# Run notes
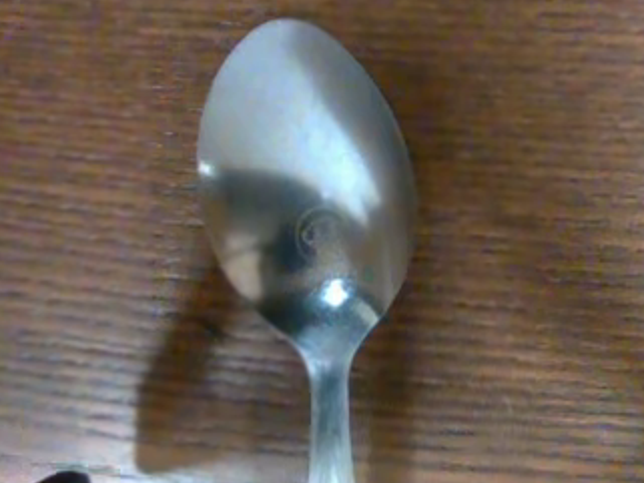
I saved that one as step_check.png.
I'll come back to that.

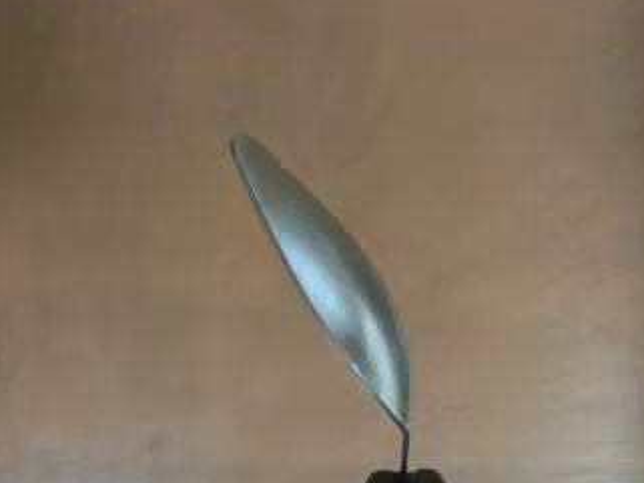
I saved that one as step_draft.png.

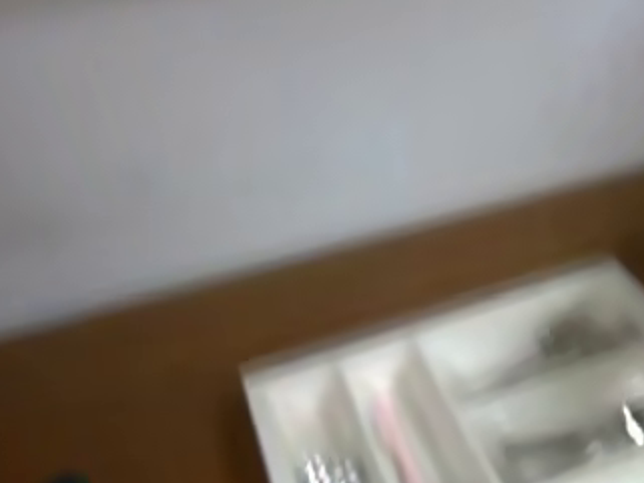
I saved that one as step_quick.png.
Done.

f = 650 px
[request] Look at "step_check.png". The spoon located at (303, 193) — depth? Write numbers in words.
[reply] Eight centimetres
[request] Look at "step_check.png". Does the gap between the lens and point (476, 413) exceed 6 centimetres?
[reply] Yes
